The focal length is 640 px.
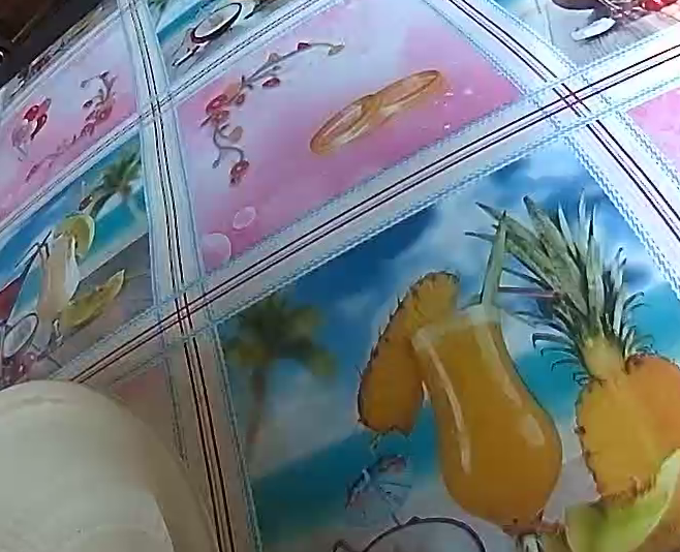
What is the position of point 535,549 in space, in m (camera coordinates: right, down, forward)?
(0.046, 0.057, 0.127)

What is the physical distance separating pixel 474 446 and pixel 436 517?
0.063 ft

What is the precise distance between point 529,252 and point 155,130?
0.20 meters

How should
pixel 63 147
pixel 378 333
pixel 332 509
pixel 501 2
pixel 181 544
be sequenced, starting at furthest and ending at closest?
1. pixel 63 147
2. pixel 501 2
3. pixel 378 333
4. pixel 332 509
5. pixel 181 544

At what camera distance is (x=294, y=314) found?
19.2 centimetres

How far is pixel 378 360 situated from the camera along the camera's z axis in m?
0.17

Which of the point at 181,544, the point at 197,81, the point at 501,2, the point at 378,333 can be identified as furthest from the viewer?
the point at 197,81

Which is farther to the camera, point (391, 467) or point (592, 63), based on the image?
point (592, 63)

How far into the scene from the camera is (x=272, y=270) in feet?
0.68

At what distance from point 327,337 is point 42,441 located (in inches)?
3.42

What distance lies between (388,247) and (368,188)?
1.05 inches

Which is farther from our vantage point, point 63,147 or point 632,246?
point 63,147

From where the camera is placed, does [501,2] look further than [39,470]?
Yes

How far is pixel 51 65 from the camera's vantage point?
16.99 inches

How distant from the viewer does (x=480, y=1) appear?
240 millimetres

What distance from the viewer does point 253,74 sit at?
284 mm

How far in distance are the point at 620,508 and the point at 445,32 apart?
18.4 centimetres

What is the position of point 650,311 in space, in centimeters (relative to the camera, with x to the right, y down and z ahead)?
(7.8, 0.5, 14.5)

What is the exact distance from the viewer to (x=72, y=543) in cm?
17.7

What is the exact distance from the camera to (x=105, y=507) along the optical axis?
0.17 m

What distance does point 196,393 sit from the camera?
19.3cm

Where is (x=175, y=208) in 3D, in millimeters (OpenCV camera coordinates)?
(-65, -29, 252)

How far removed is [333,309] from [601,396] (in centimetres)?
8.2
